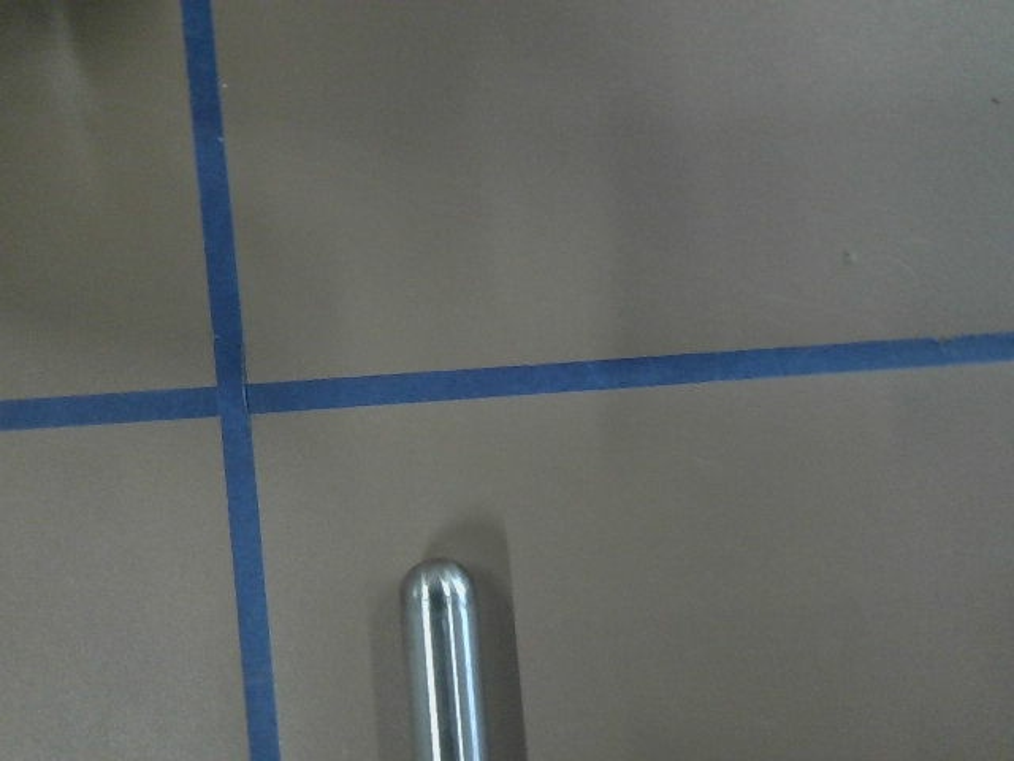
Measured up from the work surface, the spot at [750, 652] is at 0 mm.
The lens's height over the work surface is 236 mm.
